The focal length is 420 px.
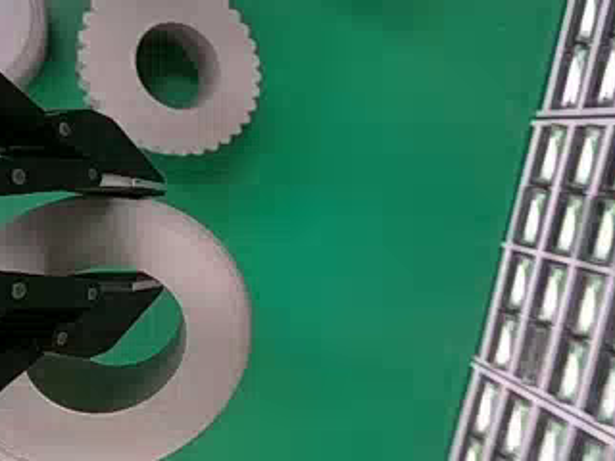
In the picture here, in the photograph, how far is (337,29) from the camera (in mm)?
358

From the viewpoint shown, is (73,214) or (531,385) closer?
(73,214)

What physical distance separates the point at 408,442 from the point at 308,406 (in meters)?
0.185

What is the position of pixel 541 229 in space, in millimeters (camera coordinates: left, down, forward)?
(-286, -1, 491)

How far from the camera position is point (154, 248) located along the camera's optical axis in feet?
0.503

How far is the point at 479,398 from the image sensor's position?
53.4cm

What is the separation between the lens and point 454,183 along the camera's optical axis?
46.7 centimetres

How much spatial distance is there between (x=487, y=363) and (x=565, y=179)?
255 mm

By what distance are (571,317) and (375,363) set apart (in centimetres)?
23.0

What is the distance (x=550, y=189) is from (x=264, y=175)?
1.170 feet

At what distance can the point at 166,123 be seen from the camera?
0.845 ft

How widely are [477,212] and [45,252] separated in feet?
1.512

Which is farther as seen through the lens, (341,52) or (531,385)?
(531,385)

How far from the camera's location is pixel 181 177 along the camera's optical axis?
0.316 meters

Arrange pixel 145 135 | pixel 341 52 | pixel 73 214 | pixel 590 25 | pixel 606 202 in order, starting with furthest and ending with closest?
pixel 590 25, pixel 606 202, pixel 341 52, pixel 145 135, pixel 73 214

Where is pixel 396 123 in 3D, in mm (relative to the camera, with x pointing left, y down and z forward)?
(-89, -106, 408)

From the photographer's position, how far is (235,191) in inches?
13.32

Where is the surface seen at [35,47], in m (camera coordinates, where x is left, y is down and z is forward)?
(0.152, -0.103, 0.239)

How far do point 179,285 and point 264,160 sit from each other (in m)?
0.206

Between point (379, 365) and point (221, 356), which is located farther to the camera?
point (379, 365)

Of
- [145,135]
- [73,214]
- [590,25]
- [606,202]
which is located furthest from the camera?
[590,25]

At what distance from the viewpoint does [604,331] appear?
16.56 inches

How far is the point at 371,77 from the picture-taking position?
38.5 cm
